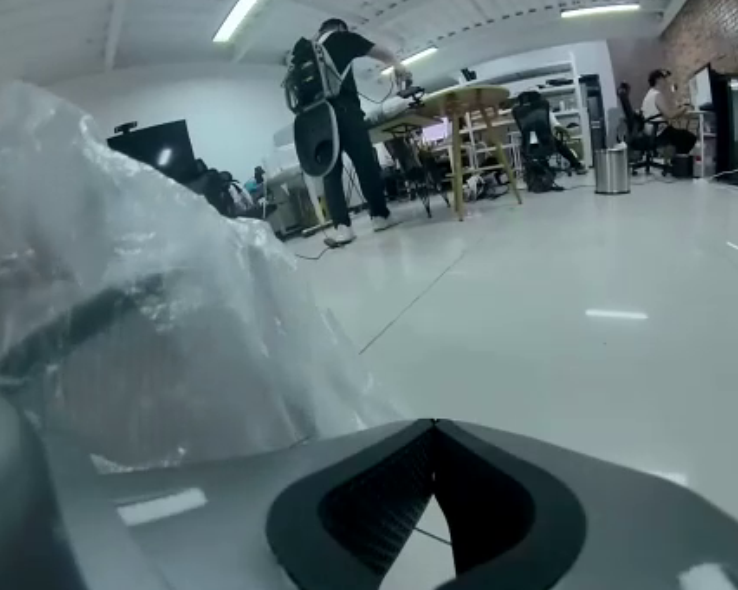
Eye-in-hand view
The image puts the spot at pixel <510, 282> at a depth of 55 centimeters.
The image puts the spot at pixel <574, 433> at a depth of 20 centimeters.
The image puts the spot at pixel <284, 192> at a depth of 376 centimeters.
The image puts the spot at pixel <640, 381> at a depth of 20 centimeters.
The image puts the spot at pixel <667, 371> at a depth of 19 centimeters.
